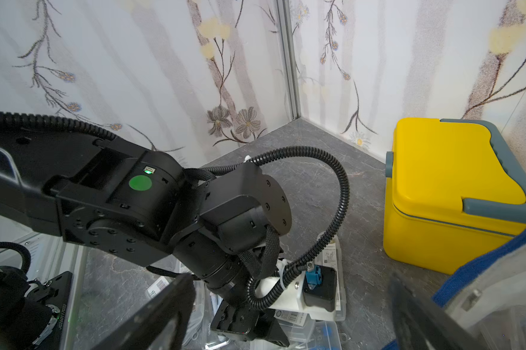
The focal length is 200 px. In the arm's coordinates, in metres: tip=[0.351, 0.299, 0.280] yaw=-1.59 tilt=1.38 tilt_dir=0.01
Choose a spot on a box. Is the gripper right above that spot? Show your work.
Box: pixel (444, 189)
Where the gripper would land: below the picture
Error right in the picture ~ 0.198 m
Error up in the picture ~ 0.159 m
Picture right, in the arm's axes = (cos(yaw), sin(yaw)) = (cos(-1.59), sin(-1.59)) = (-0.019, -1.000)
Picture up, in the arm's axes = (-sin(yaw), cos(yaw)) = (1.000, -0.019)
Move = error right * picture right + error up * picture up = 0.198 * (-0.019, -1.000) + 0.159 * (1.000, -0.019) = (0.155, -0.201) m
Target = tip + move = (0.351, 0.299) + (0.155, -0.201) = (0.506, 0.098) m
Length of the move = sqrt(0.155**2 + (-0.201)**2) = 0.254 m
Lined up (within 0.02 m)? 0.254 >= 0.02, so no
